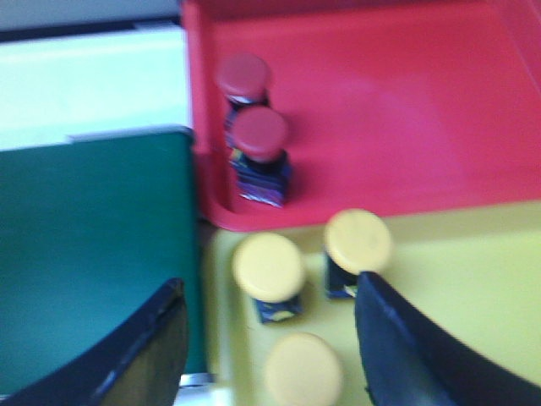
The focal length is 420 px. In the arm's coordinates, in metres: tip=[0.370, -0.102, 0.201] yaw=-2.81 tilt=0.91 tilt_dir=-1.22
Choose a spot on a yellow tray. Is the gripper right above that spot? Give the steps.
Yellow tray: at (457, 287)
Spot straight below the gripper: (284, 369)
Gap right in the picture ≈ 0.124 m
Gap up in the picture ≈ 0.064 m
Picture right, in the arm's axes = (cos(yaw), sin(yaw)) = (cos(-2.81), sin(-2.81)) = (-0.946, -0.326)
Picture up, in the arm's axes = (-sin(yaw), cos(yaw)) = (0.326, -0.946)
Move = gap right × picture right + gap up × picture up = 0.124 × (-0.946, -0.326) + 0.064 × (0.326, -0.946) = (-0.096, -0.101) m
New position = tip + move = (0.370, -0.102) + (-0.096, -0.101) = (0.274, -0.203) m
Length of the move = √((-0.096)² + (-0.101)²) = 0.139 m
Lined up (within 0.02 m)? 0.139 ≥ 0.02, so no
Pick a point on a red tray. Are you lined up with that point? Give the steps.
Red tray: at (407, 110)
Spot straight below the gripper: (284, 369)
Gap right in the picture ≈ 0.113 m
Gap up in the picture ≈ 0.221 m
Picture right, in the arm's axes = (cos(yaw), sin(yaw)) = (cos(-2.81), sin(-2.81)) = (-0.946, -0.326)
Picture up, in the arm's axes = (-sin(yaw), cos(yaw)) = (0.326, -0.946)
Move = gap right × picture right + gap up × picture up = 0.113 × (-0.946, -0.326) + 0.221 × (0.326, -0.946) = (-0.035, -0.246) m
New position = tip + move = (0.370, -0.102) + (-0.035, -0.246) = (0.335, -0.348) m
Length of the move = √((-0.035)² + (-0.246)²) = 0.248 m
Lined up (within 0.02 m)? 0.248 ≥ 0.02, so no
